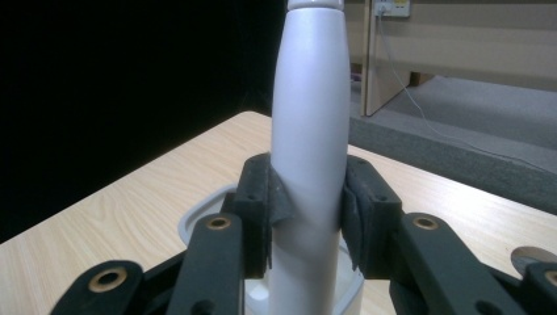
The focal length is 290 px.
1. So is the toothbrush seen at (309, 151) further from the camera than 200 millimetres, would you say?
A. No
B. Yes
A
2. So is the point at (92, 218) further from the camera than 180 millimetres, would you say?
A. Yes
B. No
A
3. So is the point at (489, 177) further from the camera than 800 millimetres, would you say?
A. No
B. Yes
B
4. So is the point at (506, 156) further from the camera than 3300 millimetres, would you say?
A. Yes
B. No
B
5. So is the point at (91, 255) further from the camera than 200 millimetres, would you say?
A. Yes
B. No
A
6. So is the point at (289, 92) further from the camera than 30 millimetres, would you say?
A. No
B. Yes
B
